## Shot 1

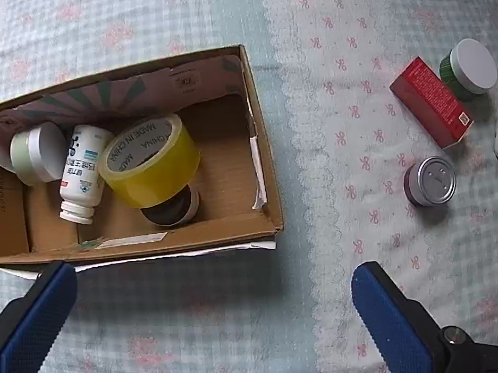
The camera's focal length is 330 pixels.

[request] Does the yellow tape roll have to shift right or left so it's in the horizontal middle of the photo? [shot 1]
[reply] right
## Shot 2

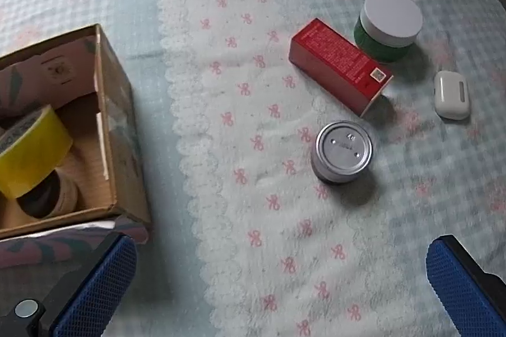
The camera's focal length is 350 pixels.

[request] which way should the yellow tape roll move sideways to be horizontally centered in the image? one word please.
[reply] right
